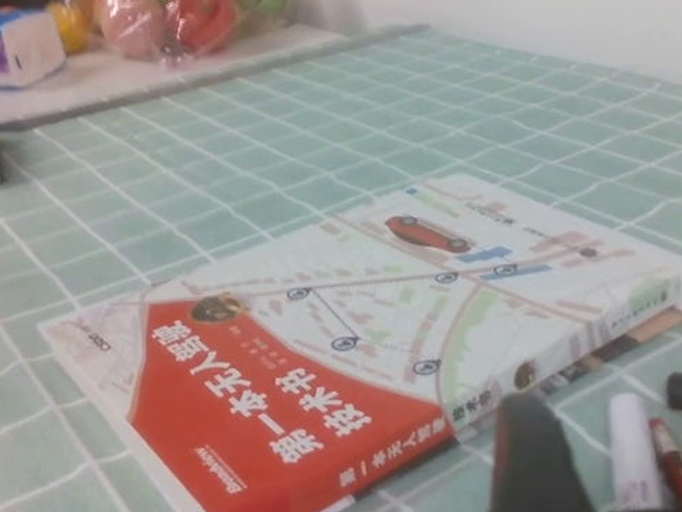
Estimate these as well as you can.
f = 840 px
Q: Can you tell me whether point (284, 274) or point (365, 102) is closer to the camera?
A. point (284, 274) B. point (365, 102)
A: A. point (284, 274)
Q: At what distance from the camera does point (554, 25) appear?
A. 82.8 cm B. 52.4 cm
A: A. 82.8 cm
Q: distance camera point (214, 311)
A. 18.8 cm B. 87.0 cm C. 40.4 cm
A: C. 40.4 cm
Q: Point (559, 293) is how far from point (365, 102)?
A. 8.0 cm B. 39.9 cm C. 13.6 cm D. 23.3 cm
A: B. 39.9 cm
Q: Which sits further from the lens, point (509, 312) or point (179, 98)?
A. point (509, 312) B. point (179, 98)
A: B. point (179, 98)
